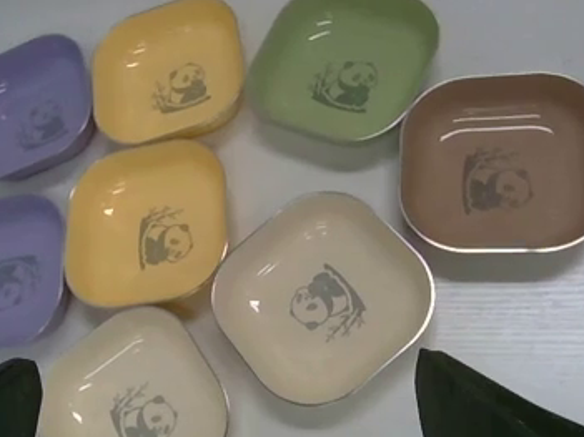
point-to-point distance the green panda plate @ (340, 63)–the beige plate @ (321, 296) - 21.1 cm
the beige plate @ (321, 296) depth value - 50.4 cm
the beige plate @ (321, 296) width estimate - 14.7 cm
